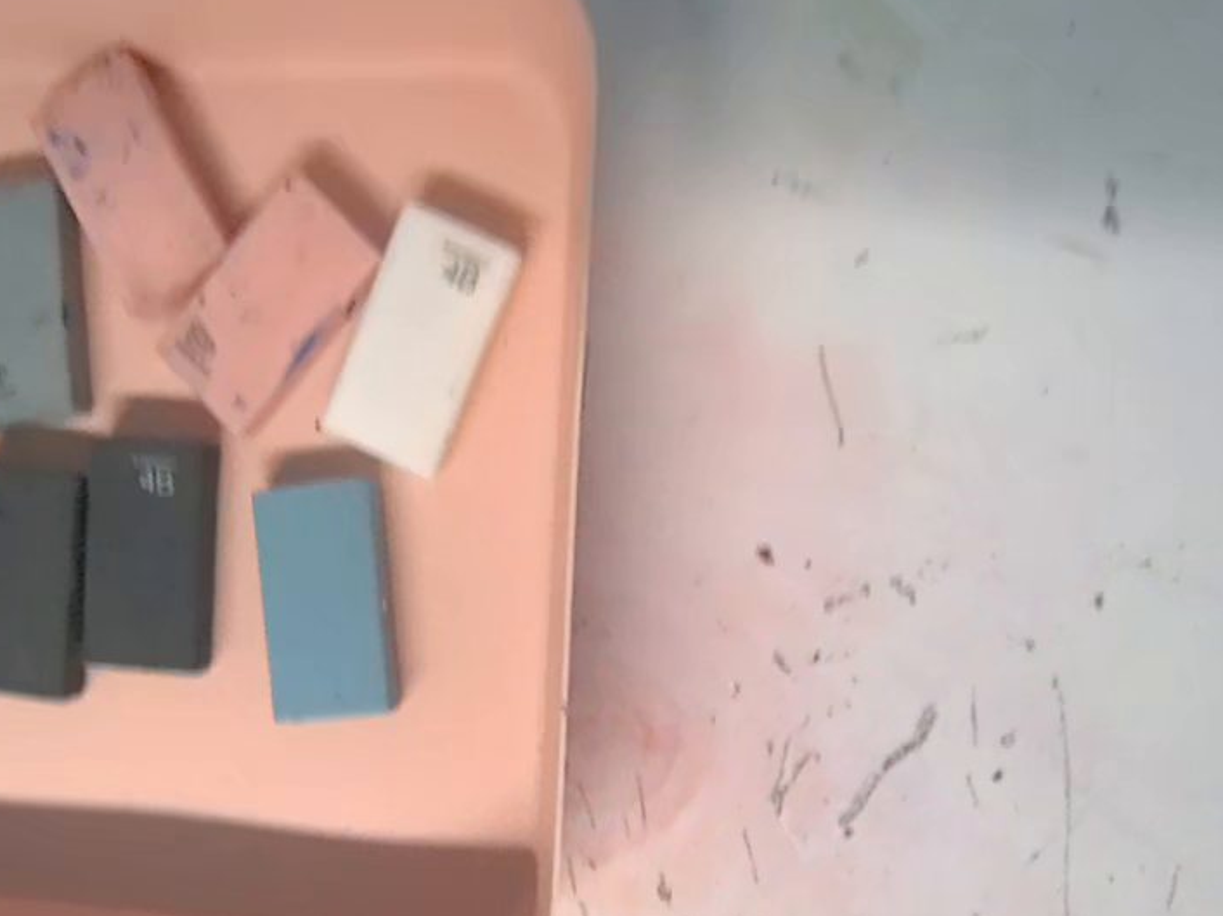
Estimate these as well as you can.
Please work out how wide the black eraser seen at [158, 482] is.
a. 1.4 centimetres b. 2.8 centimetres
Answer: b
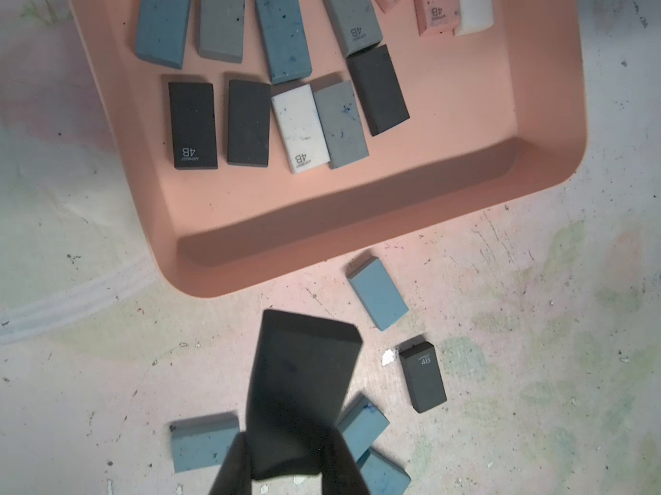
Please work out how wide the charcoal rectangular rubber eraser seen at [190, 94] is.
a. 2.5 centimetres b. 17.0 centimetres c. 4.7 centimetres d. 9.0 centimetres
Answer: a
